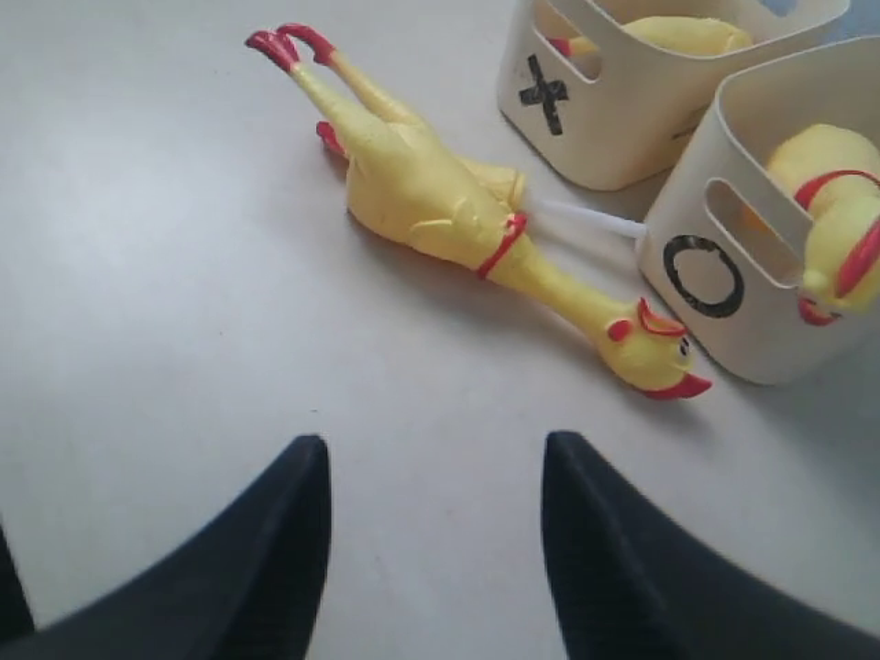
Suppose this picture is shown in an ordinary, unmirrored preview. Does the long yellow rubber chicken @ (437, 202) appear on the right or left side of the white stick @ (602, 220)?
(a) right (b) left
b
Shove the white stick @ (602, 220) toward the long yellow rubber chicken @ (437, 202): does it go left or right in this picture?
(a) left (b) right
a
